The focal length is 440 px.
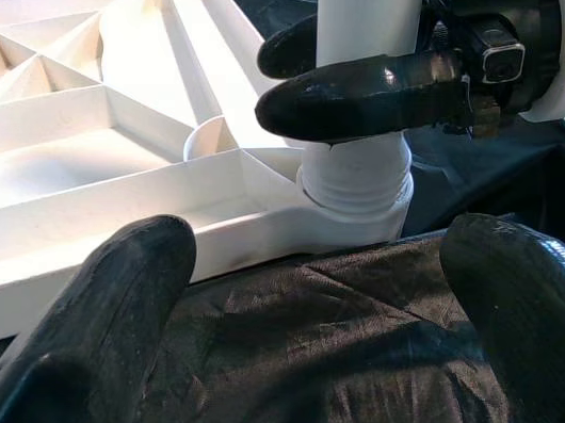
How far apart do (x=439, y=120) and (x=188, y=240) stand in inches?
3.37

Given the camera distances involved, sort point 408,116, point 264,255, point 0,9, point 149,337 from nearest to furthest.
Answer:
1. point 149,337
2. point 408,116
3. point 264,255
4. point 0,9

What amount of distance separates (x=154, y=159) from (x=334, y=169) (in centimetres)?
10.6

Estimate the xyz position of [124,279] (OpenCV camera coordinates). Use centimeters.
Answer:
(-2.5, 1.1, 7.0)

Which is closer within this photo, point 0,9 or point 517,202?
point 517,202

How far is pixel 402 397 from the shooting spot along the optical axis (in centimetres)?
14.8

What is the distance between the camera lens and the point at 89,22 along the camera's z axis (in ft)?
1.07

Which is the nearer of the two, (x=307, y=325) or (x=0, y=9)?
(x=307, y=325)

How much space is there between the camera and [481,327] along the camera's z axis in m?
0.09

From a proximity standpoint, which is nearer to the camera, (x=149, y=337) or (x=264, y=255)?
(x=149, y=337)

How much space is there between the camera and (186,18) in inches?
14.40

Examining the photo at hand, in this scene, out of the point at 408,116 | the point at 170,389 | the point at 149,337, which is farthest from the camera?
the point at 170,389

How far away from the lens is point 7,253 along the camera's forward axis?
0.555ft

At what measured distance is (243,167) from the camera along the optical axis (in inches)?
7.47

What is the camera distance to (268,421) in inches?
5.73

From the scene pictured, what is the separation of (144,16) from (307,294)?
1.030ft

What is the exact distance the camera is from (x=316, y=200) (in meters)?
0.17

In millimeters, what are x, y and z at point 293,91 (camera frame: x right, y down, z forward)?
(3, -36, 130)

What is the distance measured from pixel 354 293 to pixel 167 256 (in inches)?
3.95

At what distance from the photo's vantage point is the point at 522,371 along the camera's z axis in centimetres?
7.3

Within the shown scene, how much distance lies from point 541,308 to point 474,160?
16.5 cm

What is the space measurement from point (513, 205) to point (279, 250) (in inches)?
4.72

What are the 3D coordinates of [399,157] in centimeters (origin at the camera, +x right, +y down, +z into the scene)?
(4.3, -2.0, 15.9)
